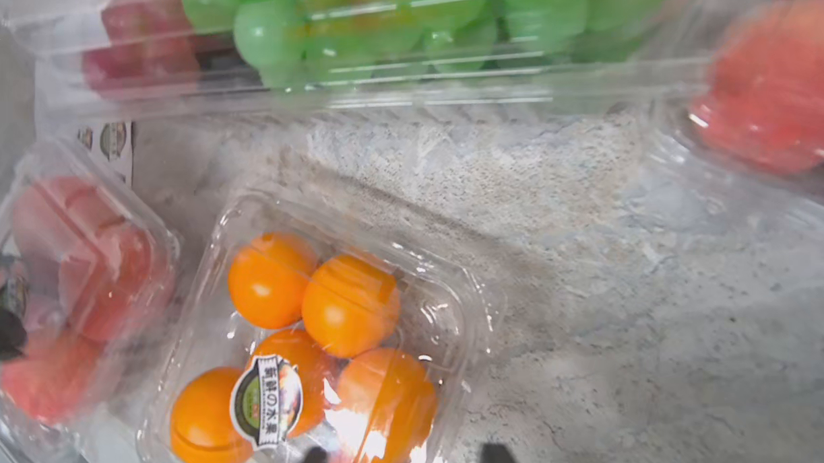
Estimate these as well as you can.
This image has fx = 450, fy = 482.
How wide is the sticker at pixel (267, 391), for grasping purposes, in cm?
2.4 cm.
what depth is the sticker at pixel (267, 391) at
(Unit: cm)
15.0 cm.
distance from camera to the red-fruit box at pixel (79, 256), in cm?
17.7 cm.
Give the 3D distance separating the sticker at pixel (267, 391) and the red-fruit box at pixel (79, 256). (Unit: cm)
9.5 cm.
